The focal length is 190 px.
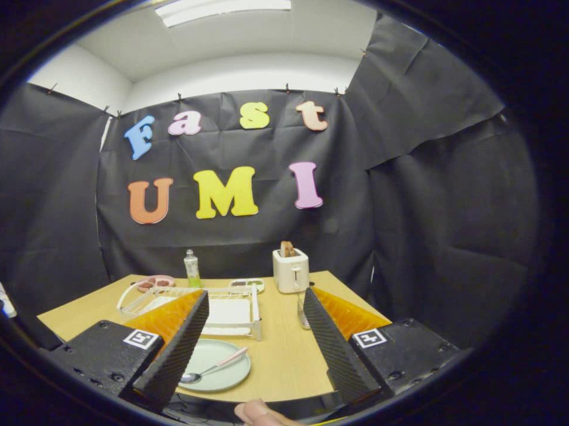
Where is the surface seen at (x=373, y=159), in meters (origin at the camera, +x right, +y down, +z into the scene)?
(0.543, -0.365, 1.013)

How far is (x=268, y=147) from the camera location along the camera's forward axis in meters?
1.056

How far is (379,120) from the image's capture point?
0.842 meters

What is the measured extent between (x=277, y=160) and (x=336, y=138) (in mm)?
435

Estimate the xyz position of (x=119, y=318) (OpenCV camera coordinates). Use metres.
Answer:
(-0.507, 0.389, 0.330)

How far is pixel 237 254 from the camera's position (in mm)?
994

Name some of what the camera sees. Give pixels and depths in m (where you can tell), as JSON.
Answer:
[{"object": "spoon", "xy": [213, 369]}, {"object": "dish rack", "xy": [229, 310], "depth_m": 0.514}]

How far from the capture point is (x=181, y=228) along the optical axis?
0.940 meters

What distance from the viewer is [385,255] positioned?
96.3 cm

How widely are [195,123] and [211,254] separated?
91.6 cm

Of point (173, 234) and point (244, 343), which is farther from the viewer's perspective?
point (173, 234)

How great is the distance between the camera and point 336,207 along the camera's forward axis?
1106mm

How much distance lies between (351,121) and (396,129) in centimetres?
48.4

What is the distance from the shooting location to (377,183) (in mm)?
1026

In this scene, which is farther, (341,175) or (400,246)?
(341,175)

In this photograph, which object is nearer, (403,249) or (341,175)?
(403,249)

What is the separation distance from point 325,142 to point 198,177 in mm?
787

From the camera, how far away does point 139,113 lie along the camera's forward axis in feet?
2.884
